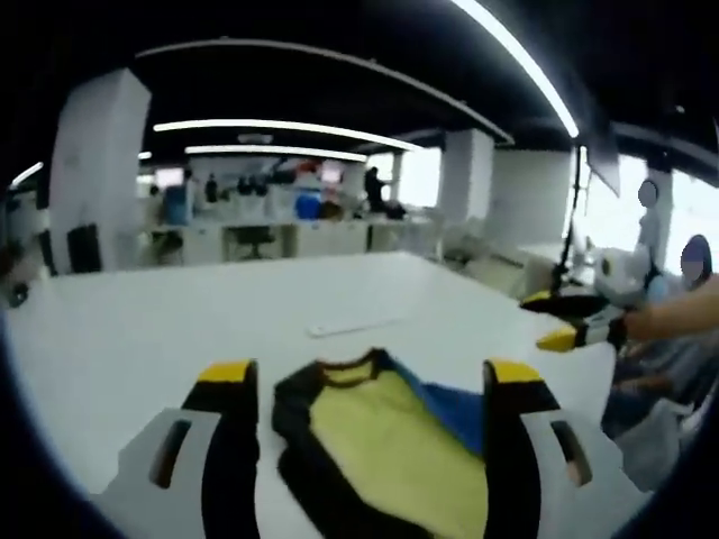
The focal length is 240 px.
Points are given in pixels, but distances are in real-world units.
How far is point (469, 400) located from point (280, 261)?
89.7 centimetres

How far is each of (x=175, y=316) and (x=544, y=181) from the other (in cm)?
568.5

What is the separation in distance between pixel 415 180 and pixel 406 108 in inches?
113.29

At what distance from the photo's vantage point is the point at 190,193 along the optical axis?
1.655 metres

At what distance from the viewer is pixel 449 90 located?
2.930 meters

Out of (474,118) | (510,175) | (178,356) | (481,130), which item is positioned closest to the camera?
(178,356)

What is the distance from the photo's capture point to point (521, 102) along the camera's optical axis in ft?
8.542

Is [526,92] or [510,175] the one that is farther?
[510,175]

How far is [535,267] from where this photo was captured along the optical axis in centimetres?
193.1

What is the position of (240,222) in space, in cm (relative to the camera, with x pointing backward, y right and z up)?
(-201.3, -120.5, 37.7)

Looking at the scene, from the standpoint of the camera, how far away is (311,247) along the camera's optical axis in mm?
2411

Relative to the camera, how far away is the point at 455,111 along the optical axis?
3528mm

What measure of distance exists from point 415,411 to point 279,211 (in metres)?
2.364

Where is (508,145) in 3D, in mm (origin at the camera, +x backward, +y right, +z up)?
(-4370, 3255, 2728)

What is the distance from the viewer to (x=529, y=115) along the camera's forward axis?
2.881 metres

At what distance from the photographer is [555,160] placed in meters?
3.466

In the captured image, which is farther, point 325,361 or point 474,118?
point 474,118

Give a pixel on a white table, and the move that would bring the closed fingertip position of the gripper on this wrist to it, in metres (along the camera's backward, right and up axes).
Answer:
(169, 327), offset (-0.293, -0.486, -0.108)
